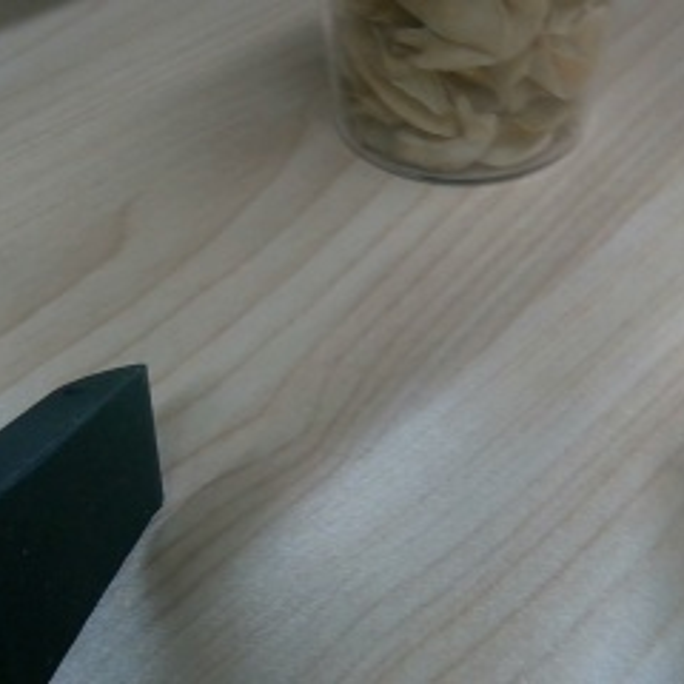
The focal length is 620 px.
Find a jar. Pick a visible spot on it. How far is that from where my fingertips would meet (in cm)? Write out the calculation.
Where the fingertips would meet: at (449, 377), depth ≈ 11.2 cm
Jar: at (460, 86), depth ≈ 15.4 cm
Ahead = object depth - fingertip depth = 15.4 - 11.2 = 4.2 cm
Right of the fingertips ≈ 0.7 cm
Down from the fingertips ≈ -7.0 cm
Distance = √(ahead² + right² + down²) = √(4.2² + 0.7² + (-7.0)²) = 8.2 cm
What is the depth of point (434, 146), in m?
0.17
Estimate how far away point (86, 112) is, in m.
0.20
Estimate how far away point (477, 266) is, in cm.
15.7
